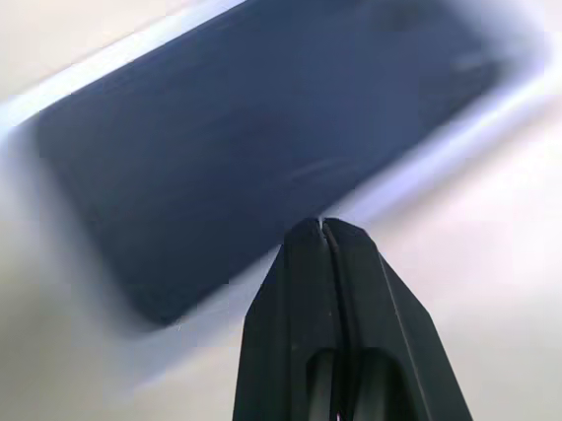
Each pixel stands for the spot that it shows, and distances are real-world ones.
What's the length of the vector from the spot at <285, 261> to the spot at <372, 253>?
approximately 1.7 cm
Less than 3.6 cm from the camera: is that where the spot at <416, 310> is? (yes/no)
no
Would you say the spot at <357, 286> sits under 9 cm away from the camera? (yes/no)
yes
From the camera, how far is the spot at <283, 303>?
approximately 6.5 cm
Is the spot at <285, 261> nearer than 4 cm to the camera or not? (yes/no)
no
